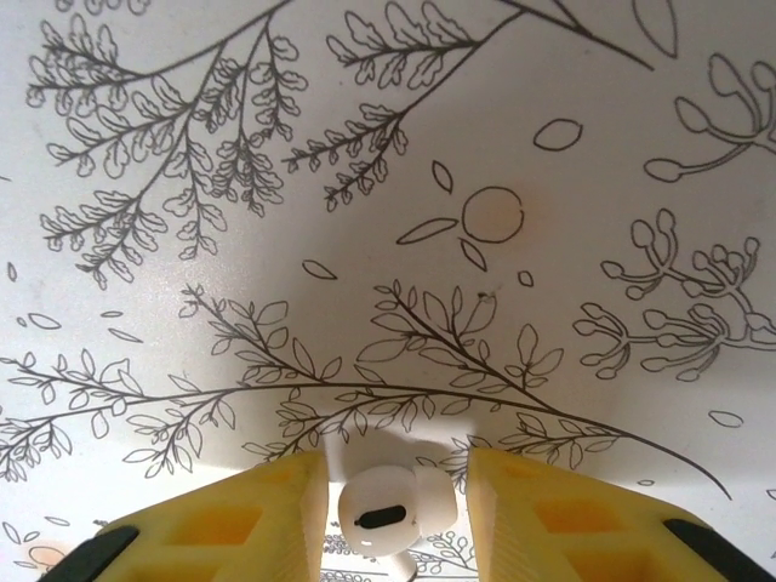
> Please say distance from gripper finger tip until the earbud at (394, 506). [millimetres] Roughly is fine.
~10 mm.
